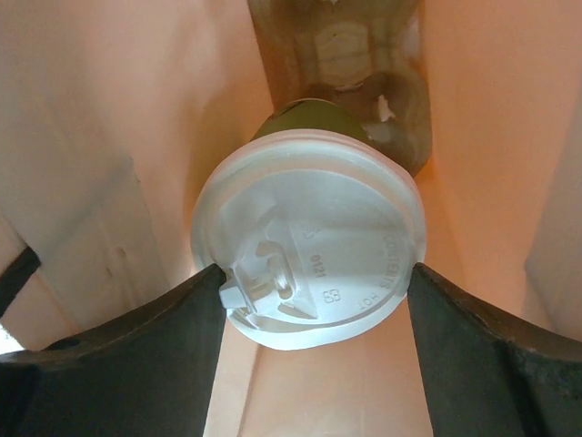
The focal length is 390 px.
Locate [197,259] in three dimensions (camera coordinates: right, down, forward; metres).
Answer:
(-0.033, 0.014, 0.142)

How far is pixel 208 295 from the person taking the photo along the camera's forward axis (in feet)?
0.408

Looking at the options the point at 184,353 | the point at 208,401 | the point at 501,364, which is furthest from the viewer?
the point at 208,401

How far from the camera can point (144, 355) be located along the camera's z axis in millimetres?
81

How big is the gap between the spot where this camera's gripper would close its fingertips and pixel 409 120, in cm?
17.0

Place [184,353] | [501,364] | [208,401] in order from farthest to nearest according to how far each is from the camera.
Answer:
[208,401] → [184,353] → [501,364]

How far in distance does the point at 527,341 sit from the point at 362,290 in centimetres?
7.3

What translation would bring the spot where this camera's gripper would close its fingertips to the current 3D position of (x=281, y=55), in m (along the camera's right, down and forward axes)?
(-0.016, -0.129, 0.115)

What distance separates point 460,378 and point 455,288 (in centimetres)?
2.8

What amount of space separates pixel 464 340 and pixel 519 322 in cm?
1.3

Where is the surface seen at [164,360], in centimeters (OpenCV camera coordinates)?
(-2.8, 3.2, 9.0)

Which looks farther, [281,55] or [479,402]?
[281,55]

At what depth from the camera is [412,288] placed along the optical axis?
135 mm

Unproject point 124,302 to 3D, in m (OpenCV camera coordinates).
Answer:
(-0.060, 0.030, 0.146)

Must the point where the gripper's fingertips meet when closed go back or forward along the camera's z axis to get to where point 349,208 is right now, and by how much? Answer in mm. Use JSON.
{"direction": "back", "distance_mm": 21}

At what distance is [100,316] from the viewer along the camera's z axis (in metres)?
0.136

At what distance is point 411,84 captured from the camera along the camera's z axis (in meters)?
0.264

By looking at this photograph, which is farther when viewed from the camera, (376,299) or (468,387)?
(376,299)

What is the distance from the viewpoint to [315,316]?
0.483 ft

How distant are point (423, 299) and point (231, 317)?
0.070m

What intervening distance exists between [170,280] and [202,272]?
0.145 feet

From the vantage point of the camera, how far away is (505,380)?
0.067 meters

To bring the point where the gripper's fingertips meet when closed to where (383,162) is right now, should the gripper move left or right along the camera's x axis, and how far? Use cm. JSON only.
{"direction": "right", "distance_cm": 2.0}

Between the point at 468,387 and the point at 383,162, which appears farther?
the point at 383,162

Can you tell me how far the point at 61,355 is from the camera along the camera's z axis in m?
0.068

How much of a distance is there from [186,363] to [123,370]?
3.4cm

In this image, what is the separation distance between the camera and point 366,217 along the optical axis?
0.424 ft
